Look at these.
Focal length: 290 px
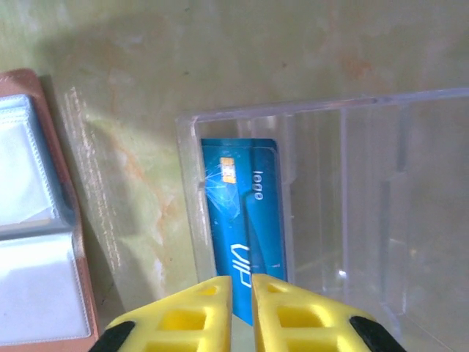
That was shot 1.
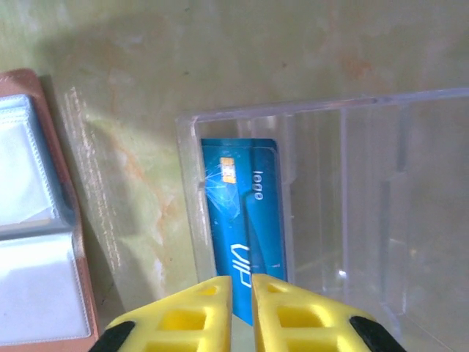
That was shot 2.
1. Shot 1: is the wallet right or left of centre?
Left.
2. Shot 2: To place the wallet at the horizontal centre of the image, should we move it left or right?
Right.
